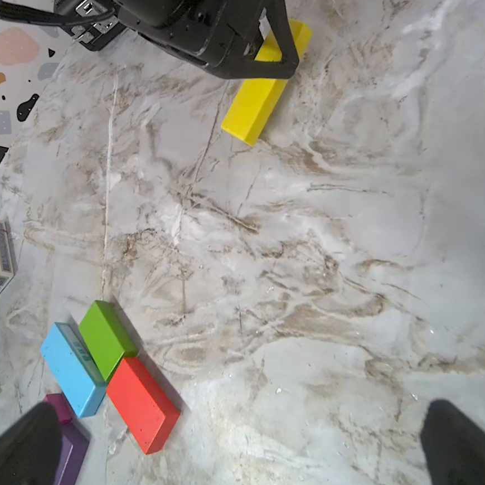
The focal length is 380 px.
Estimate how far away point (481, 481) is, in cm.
7.4
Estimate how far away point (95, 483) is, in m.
0.291
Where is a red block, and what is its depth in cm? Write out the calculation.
Location: (145, 408)
Endpoints: (118, 366), (165, 439)
Apparent size = √((165 − 118)² + (439 − 366)²) = 87 px
True size ≈ 6.2 cm
Depth = focal length × true size ÷ apparent size = 380 × 6.2 ÷ 87 = 27.1 cm
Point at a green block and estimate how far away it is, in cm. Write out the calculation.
Location: (108, 340)
Endpoints: (88, 349), (124, 328)
Apparent size = √((124 − 88)² + (349 − 328)²) = 42 px
True size ≈ 3.5 cm
Depth = focal length × true size ÷ apparent size = 380 × 3.5 ÷ 42 = 31.7 cm
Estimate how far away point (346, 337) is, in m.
0.223
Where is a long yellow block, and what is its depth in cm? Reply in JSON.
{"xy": [260, 92], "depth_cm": 28.0}
